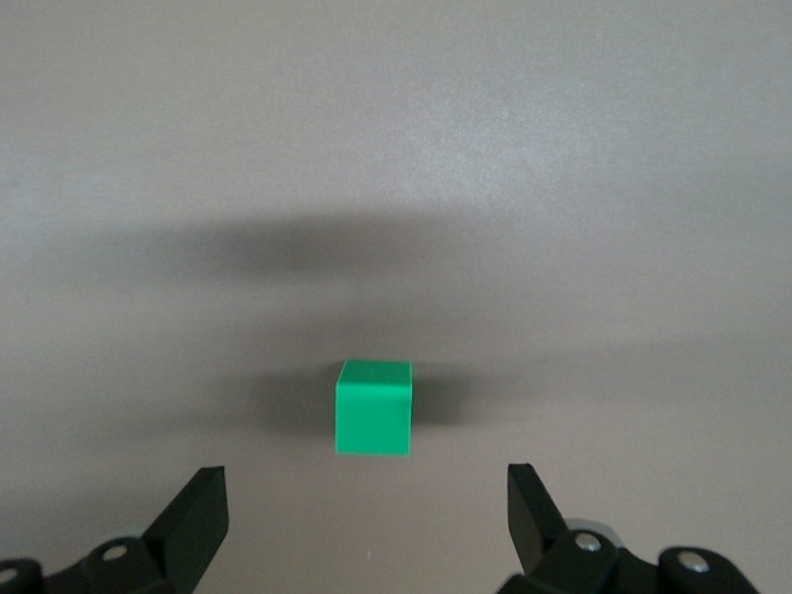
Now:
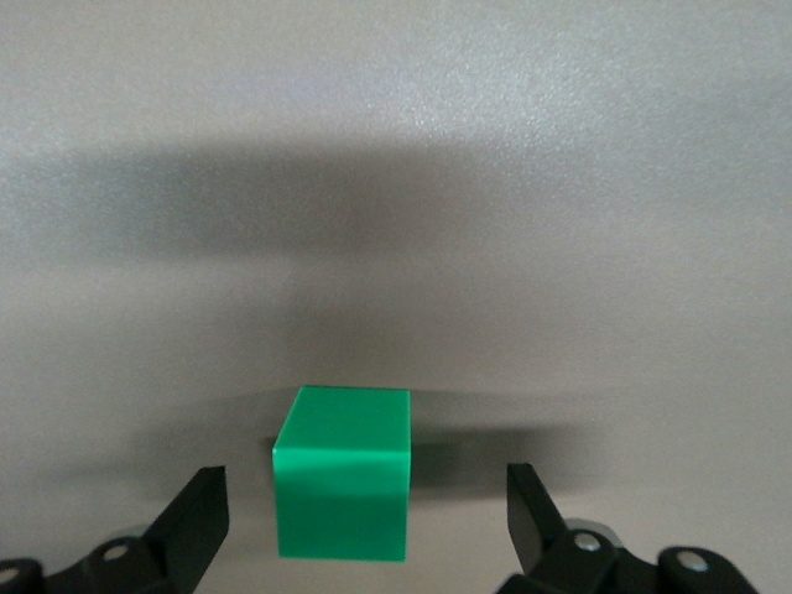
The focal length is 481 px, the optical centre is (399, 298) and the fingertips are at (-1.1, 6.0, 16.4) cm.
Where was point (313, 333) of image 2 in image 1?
[352, 327]
